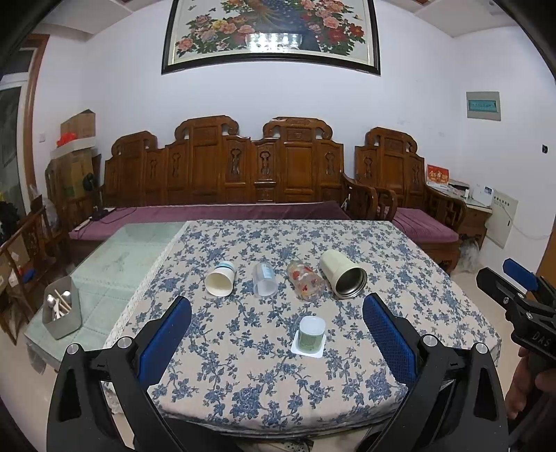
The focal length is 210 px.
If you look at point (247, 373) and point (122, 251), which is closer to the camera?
point (247, 373)

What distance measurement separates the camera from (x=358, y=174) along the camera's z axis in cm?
156.2

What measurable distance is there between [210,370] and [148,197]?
5.406ft

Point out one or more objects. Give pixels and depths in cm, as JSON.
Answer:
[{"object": "wooden bench", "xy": [221, 167], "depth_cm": 151.0}, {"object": "table", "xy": [346, 239], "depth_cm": 80.0}]

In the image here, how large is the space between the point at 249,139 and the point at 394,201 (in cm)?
109.8

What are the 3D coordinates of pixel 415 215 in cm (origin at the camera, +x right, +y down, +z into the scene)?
(103.4, -15.4, 135.5)

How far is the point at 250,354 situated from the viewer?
0.359 m

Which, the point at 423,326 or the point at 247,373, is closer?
the point at 247,373

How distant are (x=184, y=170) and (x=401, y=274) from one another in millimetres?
1580

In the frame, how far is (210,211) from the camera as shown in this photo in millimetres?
1369

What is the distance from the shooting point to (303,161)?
1.519 meters

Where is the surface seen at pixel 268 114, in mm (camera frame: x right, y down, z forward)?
(-73, -920, 1434)

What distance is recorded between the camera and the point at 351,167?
159.9 cm

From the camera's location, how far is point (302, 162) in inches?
59.89

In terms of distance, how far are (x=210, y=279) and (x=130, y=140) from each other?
1.723 m

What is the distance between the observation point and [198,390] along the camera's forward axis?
0.276m

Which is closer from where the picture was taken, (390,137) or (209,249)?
(209,249)

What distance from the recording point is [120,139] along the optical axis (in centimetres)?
139.0
